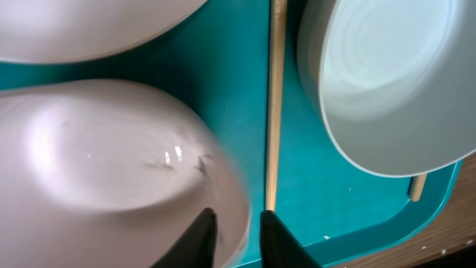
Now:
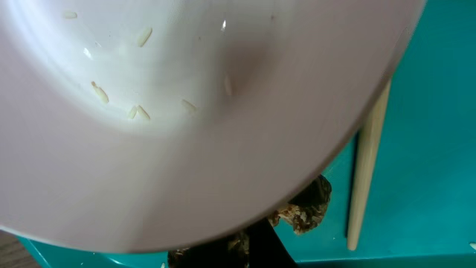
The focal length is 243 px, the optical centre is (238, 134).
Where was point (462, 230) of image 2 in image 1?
[318, 230]
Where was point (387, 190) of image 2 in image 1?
[281, 219]
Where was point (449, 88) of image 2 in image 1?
[302, 173]
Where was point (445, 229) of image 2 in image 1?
[311, 231]
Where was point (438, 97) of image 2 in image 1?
[298, 176]
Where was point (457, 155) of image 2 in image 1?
[310, 199]
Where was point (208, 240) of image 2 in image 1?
on the gripper
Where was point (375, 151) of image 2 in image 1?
[273, 204]
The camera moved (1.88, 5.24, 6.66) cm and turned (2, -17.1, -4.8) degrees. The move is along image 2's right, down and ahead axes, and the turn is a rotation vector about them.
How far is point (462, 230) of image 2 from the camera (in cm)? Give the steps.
Same point in image 1: (318, 230)
Lens distortion: small
With the camera's turn undone = (318, 230) rotated by (-2, 17.1, 4.8) degrees = (401, 267)
Parallax in x = 401 − 462 = -61 px
Pixels from centre = 401 − 238 = 163 px
Depth = (focal length × move right − pixels from centre × move ahead) ÷ parallax = (243 × 1.88 − 163 × 6.66) ÷ (-61) = (456.84 − 1085.58) ÷ (-61) = -628.74 ÷ (-61) = 10.3 cm
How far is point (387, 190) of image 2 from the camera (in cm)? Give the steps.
Same point in image 1: (281, 219)
Lens distortion: small
With the camera's turn undone = (281, 219) rotated by (-2, 17.1, 4.8) degrees = (355, 245)
Parallax in y = 245 − 190 = 55 px
Pixels from centre = 245 − 134 = 111 px
Depth = (focal length × move down − pixels from centre × move ahead) ÷ parallax = (243 × 5.24 − 111 × 6.66) ÷ 55 = (1273.32 − 739.26) ÷ 55 = 534.06 ÷ 55 = 9.7 cm
